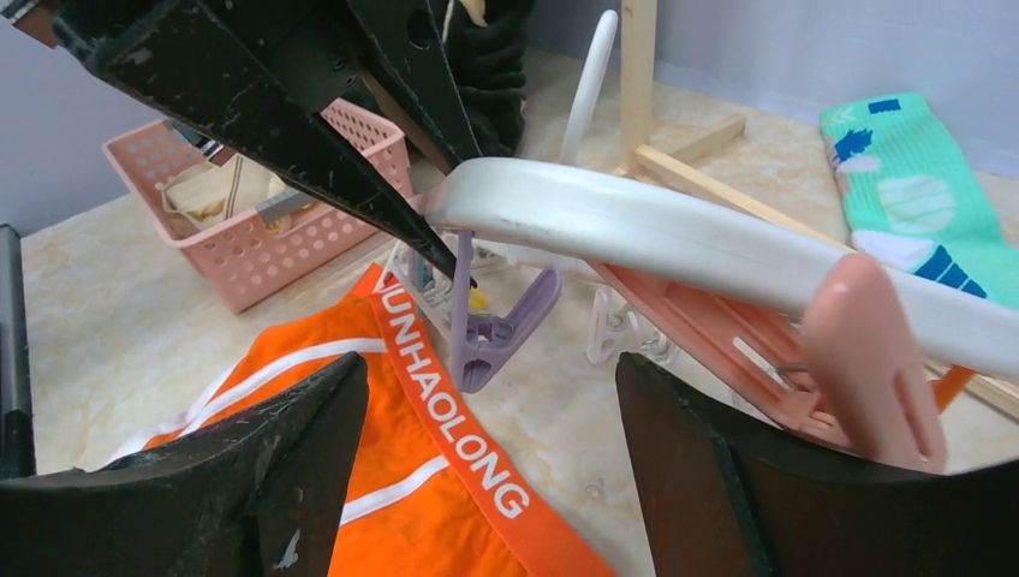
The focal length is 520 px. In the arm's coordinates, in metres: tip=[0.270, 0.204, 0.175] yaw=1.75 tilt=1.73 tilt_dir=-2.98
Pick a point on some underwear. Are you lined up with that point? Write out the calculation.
Underwear: pixel (447, 516)
Going straight down, the gripper lands: below the picture
Offset right in the picture ≈ -0.047 m
Offset up in the picture ≈ 0.032 m
Picture right, in the arm's axes = (cos(yaw), sin(yaw)) = (cos(1.75), sin(1.75)) = (-0.178, 0.984)
Picture up, in the arm's axes = (-sin(yaw), cos(yaw)) = (-0.984, -0.178)
Move = offset right × picture right + offset up × picture up = -0.047 × (-0.178, 0.984) + 0.032 × (-0.984, -0.178) = (-0.023, -0.052) m
New position = tip + move = (0.270, 0.204) + (-0.023, -0.052) = (0.247, 0.152) m
Distance to move = √((-0.023)² + (-0.052)²) = 0.057 m
Lined up (within 0.02 m)? 0.057 ≥ 0.02, so no
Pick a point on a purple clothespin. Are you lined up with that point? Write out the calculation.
Purple clothespin: pixel (489, 335)
Going straight down, the gripper lands: below the picture
Offset right in the picture ≈ -0.005 m
Offset up in the picture ≈ 0.025 m
Picture right, in the arm's axes = (cos(yaw), sin(yaw)) = (cos(1.75), sin(1.75)) = (-0.178, 0.984)
Picture up, in the arm's axes = (-sin(yaw), cos(yaw)) = (-0.984, -0.178)
Move = offset right × picture right + offset up × picture up = -0.005 × (-0.178, 0.984) + 0.025 × (-0.984, -0.178) = (-0.024, -0.009) m
New position = tip + move = (0.270, 0.204) + (-0.024, -0.009) = (0.246, 0.195) m
Distance to move = √((-0.024)² + (-0.009)²) = 0.026 m
Lined up (within 0.02 m)? 0.026 ≥ 0.02, so no
